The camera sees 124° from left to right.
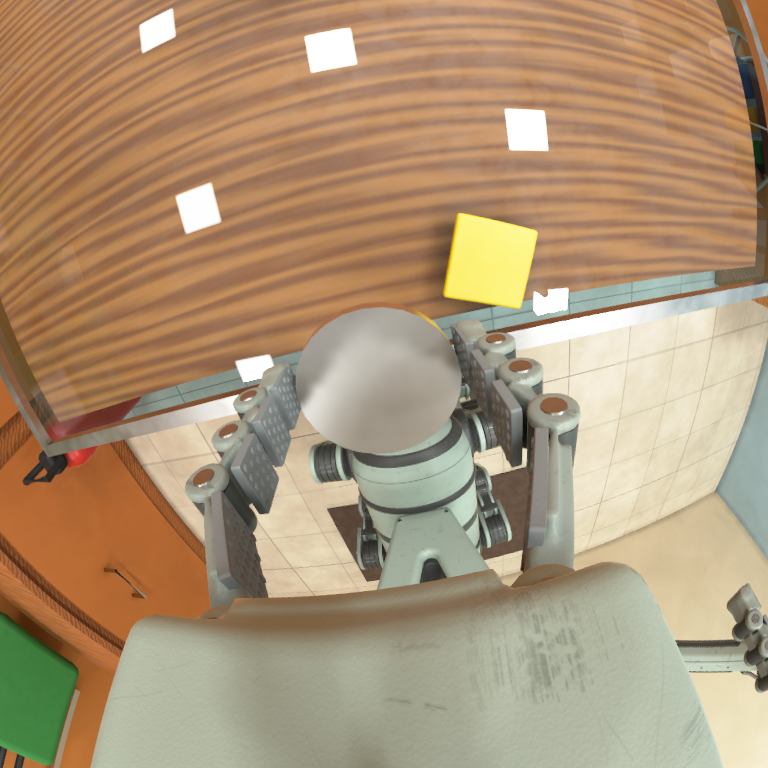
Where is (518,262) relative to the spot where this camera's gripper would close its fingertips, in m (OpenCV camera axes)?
(0.145, -0.125, 0.189)

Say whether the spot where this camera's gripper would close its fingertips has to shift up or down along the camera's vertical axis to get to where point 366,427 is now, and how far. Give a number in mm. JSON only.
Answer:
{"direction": "down", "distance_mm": 23}

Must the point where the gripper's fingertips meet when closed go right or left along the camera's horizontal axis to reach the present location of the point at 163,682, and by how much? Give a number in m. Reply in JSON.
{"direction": "left", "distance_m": 0.027}

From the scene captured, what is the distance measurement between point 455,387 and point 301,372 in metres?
0.070

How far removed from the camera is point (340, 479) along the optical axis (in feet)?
2.506

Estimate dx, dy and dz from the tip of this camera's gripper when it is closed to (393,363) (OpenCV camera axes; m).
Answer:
(0.008, -0.007, 0.005)

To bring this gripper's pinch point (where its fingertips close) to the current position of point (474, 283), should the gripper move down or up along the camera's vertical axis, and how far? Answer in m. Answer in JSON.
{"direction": "up", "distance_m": 0.102}

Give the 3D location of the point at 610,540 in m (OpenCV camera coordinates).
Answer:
(1.628, 1.125, 2.025)

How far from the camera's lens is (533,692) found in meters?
0.025

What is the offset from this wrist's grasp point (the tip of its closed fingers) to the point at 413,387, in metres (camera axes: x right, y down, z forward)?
(0.017, 0.003, 0.011)

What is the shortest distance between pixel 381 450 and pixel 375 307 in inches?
2.90

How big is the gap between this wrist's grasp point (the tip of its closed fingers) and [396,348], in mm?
16

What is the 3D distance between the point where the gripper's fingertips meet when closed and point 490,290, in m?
0.254

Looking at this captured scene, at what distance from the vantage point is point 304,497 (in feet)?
5.321

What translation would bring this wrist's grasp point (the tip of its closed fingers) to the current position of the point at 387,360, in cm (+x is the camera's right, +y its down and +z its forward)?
(0.6, -0.8, 0.4)

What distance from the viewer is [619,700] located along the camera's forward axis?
0.020 metres

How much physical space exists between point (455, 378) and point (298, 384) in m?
0.071

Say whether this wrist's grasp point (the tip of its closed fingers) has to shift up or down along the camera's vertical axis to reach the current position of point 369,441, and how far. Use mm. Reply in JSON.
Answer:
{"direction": "down", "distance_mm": 30}

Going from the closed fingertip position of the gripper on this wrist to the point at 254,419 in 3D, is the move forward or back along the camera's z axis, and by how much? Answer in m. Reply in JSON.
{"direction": "back", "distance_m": 0.029}

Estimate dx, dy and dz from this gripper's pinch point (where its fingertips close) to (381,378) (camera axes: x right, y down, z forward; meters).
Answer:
(0.003, -0.001, 0.008)
